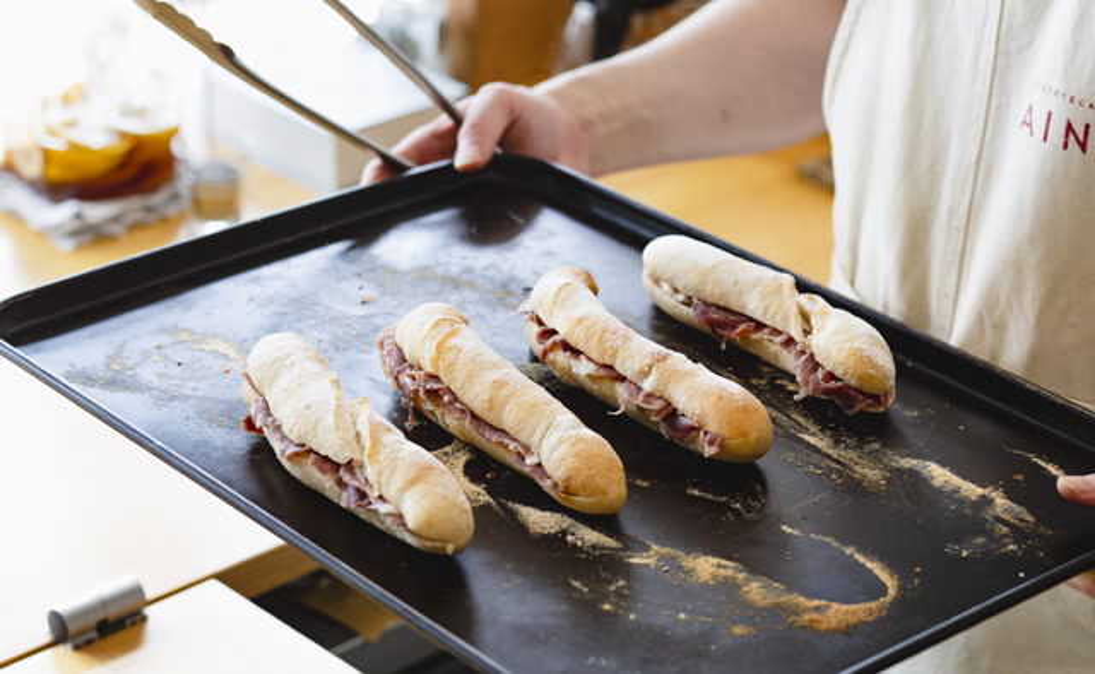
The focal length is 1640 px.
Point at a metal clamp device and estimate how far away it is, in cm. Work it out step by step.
Location: (98, 613)
Endpoints: (52, 632), (142, 592)
Size in pixels = √((142 − 52)² + (632 − 592)²) = 98 px
Actual size ≈ 5.7 cm
Distance = focal length × actual size / size in pixels = 1640 × 5.7 / 98 = 95.4 cm
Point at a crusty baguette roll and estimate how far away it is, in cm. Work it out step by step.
Location: (642, 370)
Endpoints: (531, 298), (767, 450)
Size in pixels = √((767 − 531)² + (450 − 298)²) = 281 px
Actual size ≈ 17.0 cm
Distance = focal length × actual size / size in pixels = 1640 × 17.0 / 281 = 99.2 cm
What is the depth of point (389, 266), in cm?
111.1
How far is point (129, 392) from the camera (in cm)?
95.8
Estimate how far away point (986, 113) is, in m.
1.084
